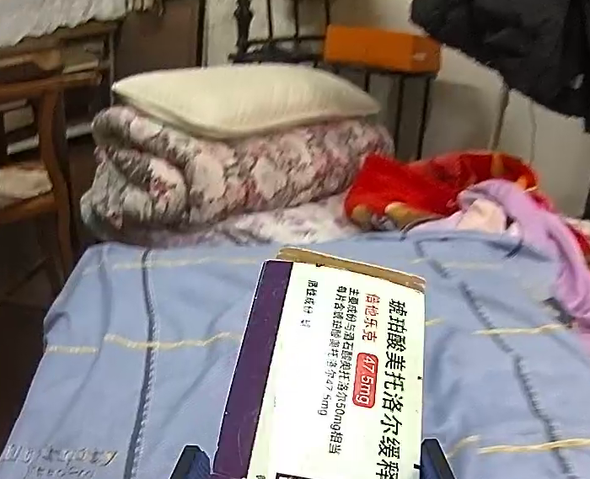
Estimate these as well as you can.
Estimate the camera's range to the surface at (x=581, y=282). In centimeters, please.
Its depth is about 73.4 cm.
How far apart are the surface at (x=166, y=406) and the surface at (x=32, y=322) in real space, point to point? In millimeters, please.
Around 1168 mm, point to point.
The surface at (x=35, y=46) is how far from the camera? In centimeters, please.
151.5 cm.
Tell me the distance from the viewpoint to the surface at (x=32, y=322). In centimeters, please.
Close to 132.3 cm.
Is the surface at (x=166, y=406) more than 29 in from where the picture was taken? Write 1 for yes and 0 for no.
0
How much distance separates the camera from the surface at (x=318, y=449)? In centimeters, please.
Depth: 10.1 cm.
